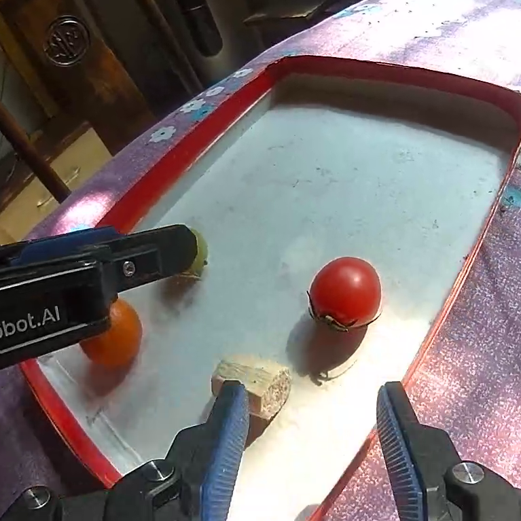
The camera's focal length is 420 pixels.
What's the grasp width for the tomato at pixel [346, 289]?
Approx. 3.1 cm
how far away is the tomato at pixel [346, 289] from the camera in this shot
Approx. 17.3 cm
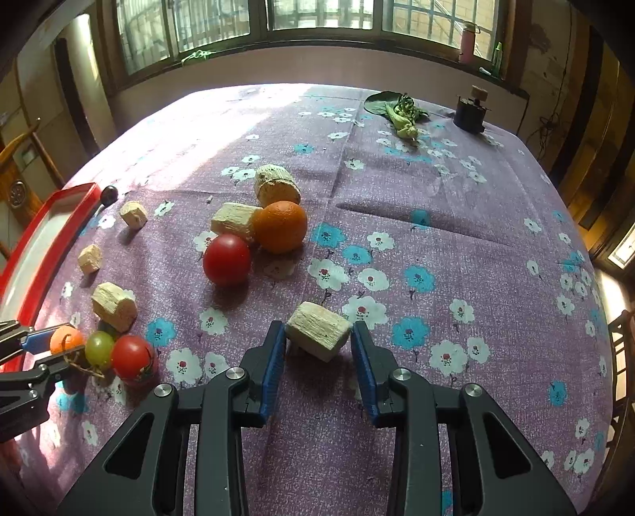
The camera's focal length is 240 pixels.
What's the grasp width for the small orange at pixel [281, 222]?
Approx. 3.6 cm
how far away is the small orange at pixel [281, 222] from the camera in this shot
Approx. 15.2 cm
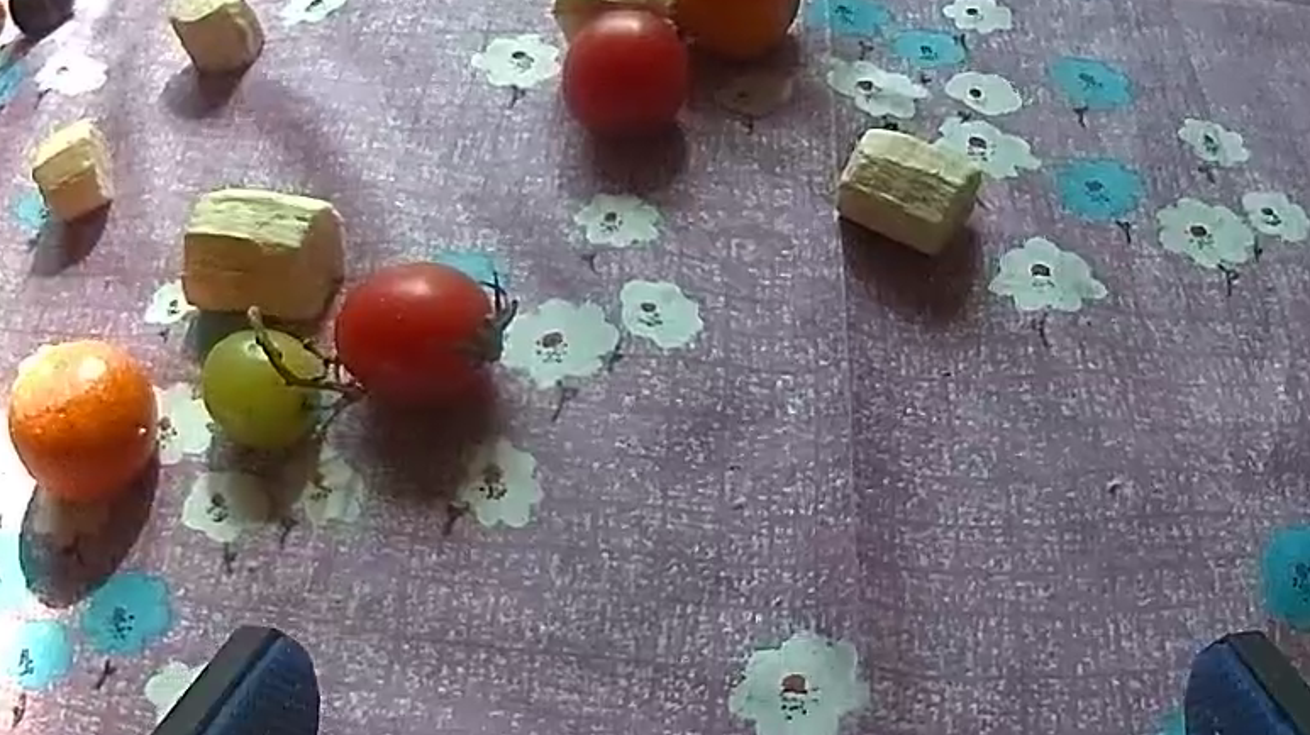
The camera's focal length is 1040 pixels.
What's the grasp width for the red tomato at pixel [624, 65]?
Approx. 3.1 cm
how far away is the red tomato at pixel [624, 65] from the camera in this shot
Approx. 24.8 cm
